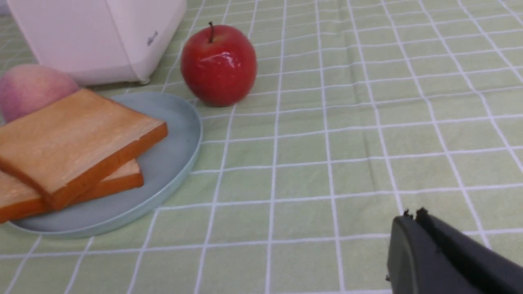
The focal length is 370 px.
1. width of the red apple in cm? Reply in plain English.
Edge to edge, the red apple spans 7.8 centimetres.
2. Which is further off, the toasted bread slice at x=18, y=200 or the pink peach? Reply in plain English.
Looking at the toasted bread slice at x=18, y=200 and the pink peach, the one further back is the pink peach.
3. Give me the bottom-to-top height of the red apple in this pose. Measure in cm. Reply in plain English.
The red apple stands 7.2 centimetres high.
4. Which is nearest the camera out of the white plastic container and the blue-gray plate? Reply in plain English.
Of the blue-gray plate and the white plastic container, the one nearer the lens is the blue-gray plate.
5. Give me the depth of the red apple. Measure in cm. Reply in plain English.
Along the camera's viewing axis, the red apple is 35.8 centimetres out.
